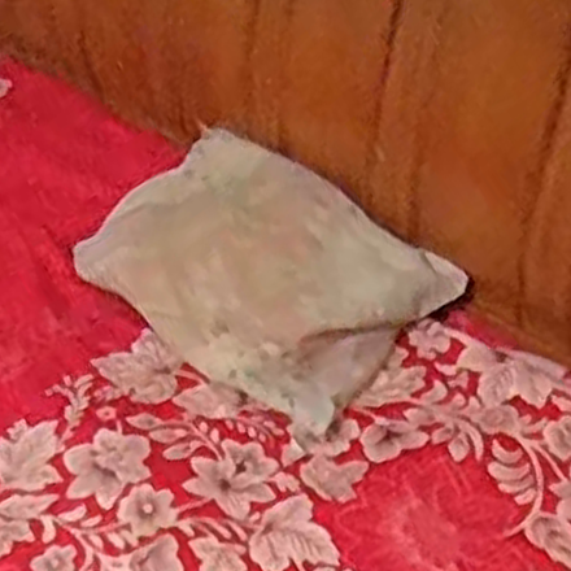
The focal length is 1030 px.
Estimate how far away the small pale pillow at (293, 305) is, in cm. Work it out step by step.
Endpoints: (136, 185), (386, 360)
Physical size ≈ 30.4 cm
Size in the image = √((386 − 136)² + (360 − 185)²) = 305 px
Depth = focal length × physical size / size in the image = 1030 × 30.4 / 305 = 102.7 cm
